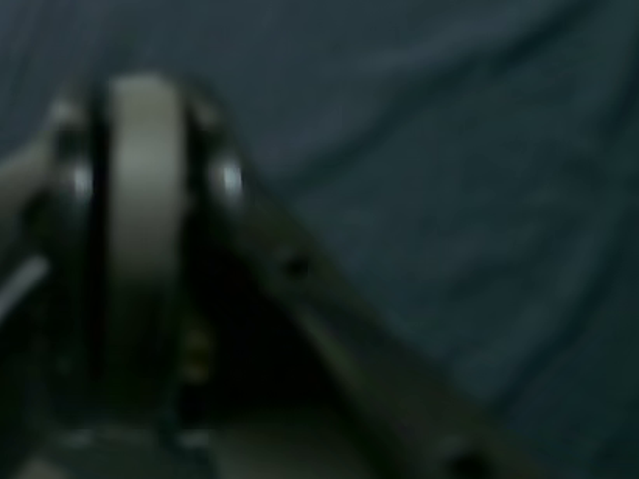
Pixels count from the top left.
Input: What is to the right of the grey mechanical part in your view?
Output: dark bluish wrinkled fabric
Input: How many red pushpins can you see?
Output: There are no red pushpins in view.
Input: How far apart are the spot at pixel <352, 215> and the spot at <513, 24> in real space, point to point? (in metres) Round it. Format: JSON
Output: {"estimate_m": 0.08}
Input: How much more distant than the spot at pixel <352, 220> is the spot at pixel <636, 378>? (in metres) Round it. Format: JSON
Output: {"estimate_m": 0.05}
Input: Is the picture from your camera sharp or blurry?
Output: The picture is blurry.
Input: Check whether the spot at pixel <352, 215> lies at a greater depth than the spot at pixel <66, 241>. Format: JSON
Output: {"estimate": true}
